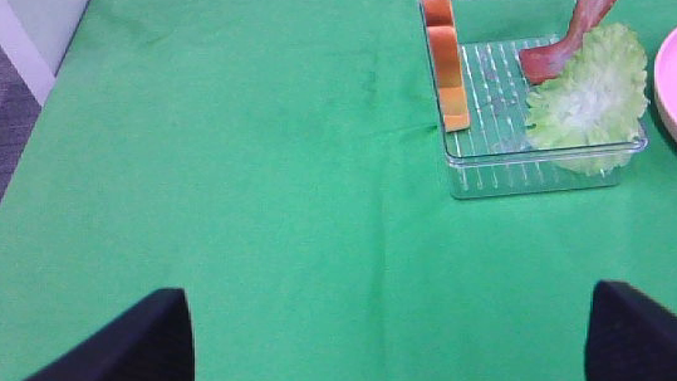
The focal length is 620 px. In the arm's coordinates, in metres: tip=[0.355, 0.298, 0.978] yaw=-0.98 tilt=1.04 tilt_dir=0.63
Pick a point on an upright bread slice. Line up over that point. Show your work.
Upright bread slice: at (437, 29)
Going straight down, the gripper lands: below the image
Gap right in the image: about 0.028 m
Gap up in the image: about 0.282 m
Image right, in the arm's axes = (cos(yaw), sin(yaw)) = (cos(-0.98), sin(-0.98)) = (0.557, -0.830)
Image up, in the arm's axes = (-sin(yaw), cos(yaw)) = (0.830, 0.557)
Move = gap right * image right + gap up * image up = 0.028 * (0.557, -0.830) + 0.282 * (0.830, 0.557) = (0.250, 0.134) m
Goal = tip + move = (0.355, 0.298) + (0.250, 0.134) = (0.605, 0.432) m
Length of the move = sqrt(0.250^2 + 0.134^2) = 0.284 m
Already lined up (within 0.02 m)? 0.284 >= 0.02, so no
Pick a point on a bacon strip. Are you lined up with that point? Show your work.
Bacon strip: at (578, 16)
Going straight down, the gripper lands: below the image
Gap right in the image: about 0.146 m
Gap up in the image: about 0.354 m
Image right, in the arm's axes = (cos(yaw), sin(yaw)) = (cos(-0.98), sin(-0.98)) = (0.557, -0.830)
Image up, in the arm's axes = (-sin(yaw), cos(yaw)) = (0.830, 0.557)
Move = gap right * image right + gap up * image up = 0.146 * (0.557, -0.830) + 0.354 * (0.830, 0.557) = (0.375, 0.076) m
Goal = tip + move = (0.355, 0.298) + (0.375, 0.076) = (0.730, 0.374) m
Length of the move = sqrt(0.375^2 + 0.076^2) = 0.383 m
Lined up (within 0.02 m)? 0.383 >= 0.02, so no
